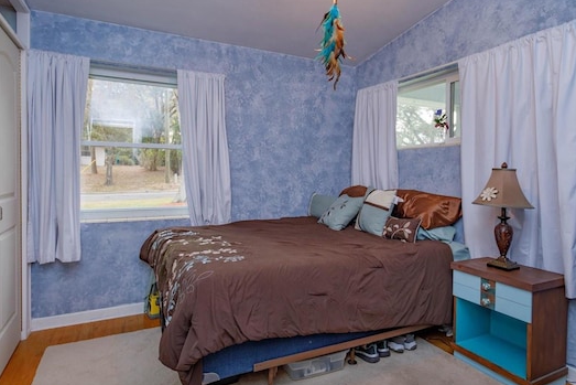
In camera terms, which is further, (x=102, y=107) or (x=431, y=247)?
(x=102, y=107)

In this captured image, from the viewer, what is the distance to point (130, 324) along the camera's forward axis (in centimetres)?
283

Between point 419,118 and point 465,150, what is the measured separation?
0.78 m

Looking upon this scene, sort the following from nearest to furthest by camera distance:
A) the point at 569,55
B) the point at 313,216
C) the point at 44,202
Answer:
the point at 569,55
the point at 44,202
the point at 313,216

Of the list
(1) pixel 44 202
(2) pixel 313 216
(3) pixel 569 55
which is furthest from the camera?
(2) pixel 313 216

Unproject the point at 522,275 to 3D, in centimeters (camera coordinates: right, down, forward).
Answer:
(139, 49, 209)

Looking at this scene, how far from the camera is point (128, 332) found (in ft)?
8.76

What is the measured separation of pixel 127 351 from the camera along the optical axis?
2.37 meters

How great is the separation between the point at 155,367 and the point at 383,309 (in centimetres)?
149

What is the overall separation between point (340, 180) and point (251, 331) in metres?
2.57

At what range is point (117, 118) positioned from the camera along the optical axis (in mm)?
3098

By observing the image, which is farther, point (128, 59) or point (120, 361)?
point (128, 59)

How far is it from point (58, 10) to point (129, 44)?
54 cm

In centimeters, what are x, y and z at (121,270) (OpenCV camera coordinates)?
(-148, 70, 301)

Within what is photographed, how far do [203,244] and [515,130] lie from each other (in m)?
2.25

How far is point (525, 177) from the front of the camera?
2.32 m

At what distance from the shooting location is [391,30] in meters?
3.31

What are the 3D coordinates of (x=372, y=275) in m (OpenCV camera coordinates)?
(0.53, 0.52, 2.16)

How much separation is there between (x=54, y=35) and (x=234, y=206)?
2083 millimetres

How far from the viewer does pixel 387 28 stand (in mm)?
3267

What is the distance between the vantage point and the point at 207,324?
164cm

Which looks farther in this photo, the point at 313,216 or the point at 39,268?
the point at 313,216

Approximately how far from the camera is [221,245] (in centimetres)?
230
